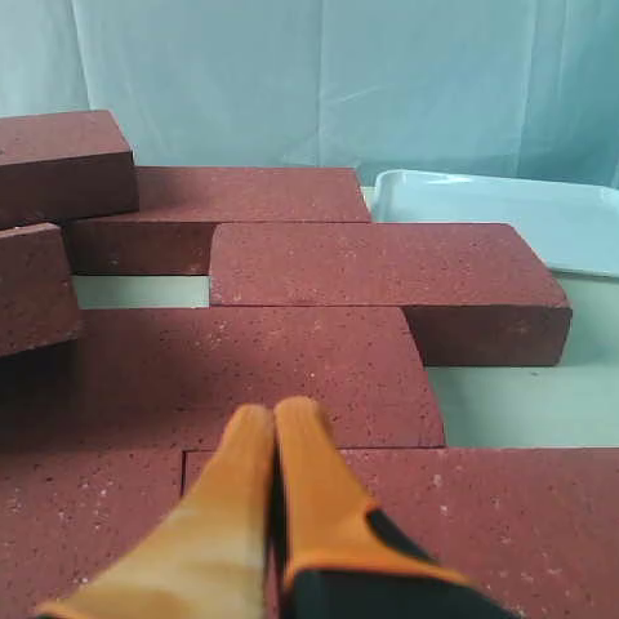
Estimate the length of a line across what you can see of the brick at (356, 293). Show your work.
True span ≈ 23.1 cm
Edge pixels: (210, 292), (564, 295)
Span in the image = √((564 - 210)² + (295 - 292)²) = 354 px
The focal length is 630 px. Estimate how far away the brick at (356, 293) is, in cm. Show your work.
Depth = focal length · true span / span in the image = 630 · 23.1 / 354 = 41.1 cm
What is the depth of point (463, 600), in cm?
6.2
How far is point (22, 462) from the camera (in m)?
0.28
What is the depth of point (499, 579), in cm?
24.0
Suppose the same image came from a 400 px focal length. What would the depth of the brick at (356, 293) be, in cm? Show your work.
Depth = focal length · true span / span in the image = 400 · 23.1 / 354 = 26.1 cm
